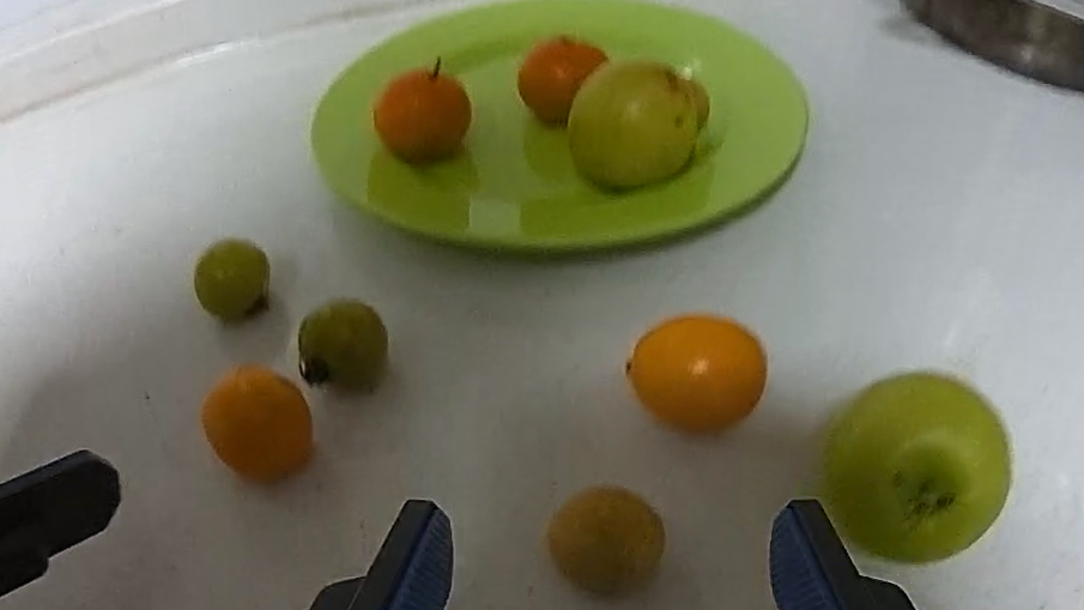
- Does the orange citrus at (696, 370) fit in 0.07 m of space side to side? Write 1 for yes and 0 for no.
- 1
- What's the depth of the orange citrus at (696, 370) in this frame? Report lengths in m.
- About 0.196 m.
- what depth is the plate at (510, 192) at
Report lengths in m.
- About 0.287 m.
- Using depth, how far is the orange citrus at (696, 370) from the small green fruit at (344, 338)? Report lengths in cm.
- About 10.4 cm.
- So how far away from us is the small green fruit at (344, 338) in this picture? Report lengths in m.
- About 0.210 m.
